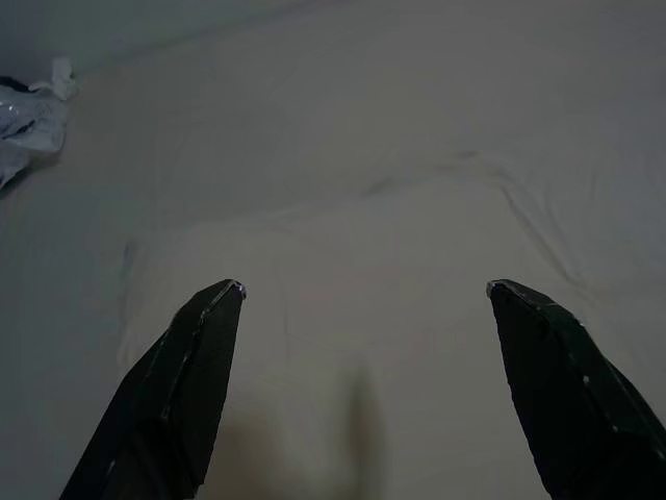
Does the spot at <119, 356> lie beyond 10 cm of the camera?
Yep
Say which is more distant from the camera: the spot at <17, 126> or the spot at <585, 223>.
The spot at <17, 126>
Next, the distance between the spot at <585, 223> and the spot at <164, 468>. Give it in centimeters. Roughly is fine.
Around 31 cm
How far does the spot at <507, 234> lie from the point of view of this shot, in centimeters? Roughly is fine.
Around 33 cm
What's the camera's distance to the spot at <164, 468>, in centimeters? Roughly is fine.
Around 7 cm
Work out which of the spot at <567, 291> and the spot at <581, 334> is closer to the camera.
The spot at <581, 334>
